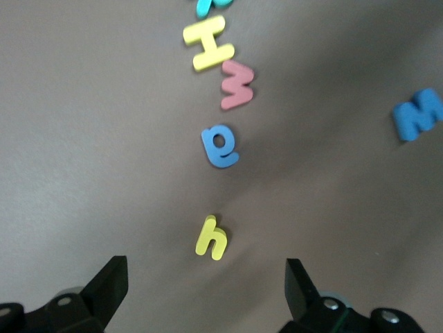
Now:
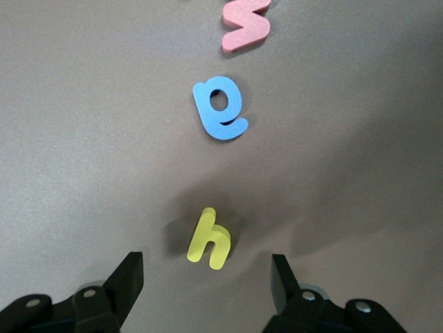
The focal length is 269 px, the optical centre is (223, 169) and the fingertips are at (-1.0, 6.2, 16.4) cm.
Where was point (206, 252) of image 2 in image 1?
[209, 247]
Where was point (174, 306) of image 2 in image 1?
[183, 291]
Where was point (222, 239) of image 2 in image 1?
[221, 238]
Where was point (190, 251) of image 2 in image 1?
[198, 247]
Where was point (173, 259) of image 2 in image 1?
[184, 253]
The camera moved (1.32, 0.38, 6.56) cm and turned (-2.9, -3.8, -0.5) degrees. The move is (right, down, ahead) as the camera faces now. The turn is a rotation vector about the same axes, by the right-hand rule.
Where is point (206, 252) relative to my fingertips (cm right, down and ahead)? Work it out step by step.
Same point in image 1: (209, 247)
Lens distortion: small
Corrected for the turn = (209, 247) rotated by (2.9, 3.8, 0.5) degrees = (226, 232)
Disparity in x = 226 - 206 = 20 px
Pixels from centre = 226 - 223 = 3 px
Depth = (focal length * move right - pixels from centre * move ahead) / disparity = (269 * 1.32 - 3 * 6.56) / 20 = (355.08 - 19.68) / 20 = 335.4 / 20 = 16.8 cm
Right of the camera = (x - centre x) * depth / focal length = (206 - 223) * 16.8 / 269 = -1.1 cm
Down from the camera = (y - centre y) * depth / focal length = (252 - 169) * 16.8 / 269 = 5.2 cm
From the fingertips = (right, down, depth) - fingertips = (-1.1, 5.2, 16.8) - (-1.0, 6.2, 16.4) = (-0.1, -1.0, 0.4) cm
Between the fingers? yes
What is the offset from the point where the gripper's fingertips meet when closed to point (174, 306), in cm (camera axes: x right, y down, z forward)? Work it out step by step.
Same point in image 1: (183, 291)
Lens distortion: small
Corrected for the turn = (183, 291) rotated by (2.9, 3.8, 0.5) degrees = (201, 274)
Disparity in y = 274 - 306 = -32 px
Pixels from centre = 274 - 169 = 105 px
Depth = (focal length * move down - pixels from centre * move ahead) / disparity = (269 * 0.38 - 105 * 6.56) / (-32) = (102.22 - 688.8) / (-32) = -586.58 / (-32) = 18.3 cm
Right of the camera = (x - centre x) * depth / focal length = (174 - 223) * 18.3 / 269 = -3.3 cm
Down from the camera = (y - centre y) * depth / focal length = (306 - 169) * 18.3 / 269 = 9.3 cm
From the fingertips = (right, down, depth) - fingertips = (-3.3, 9.3, 18.3) - (-1.0, 6.2, 16.4) = (-2.3, 3.1, 1.9) cm
Between the fingers? no
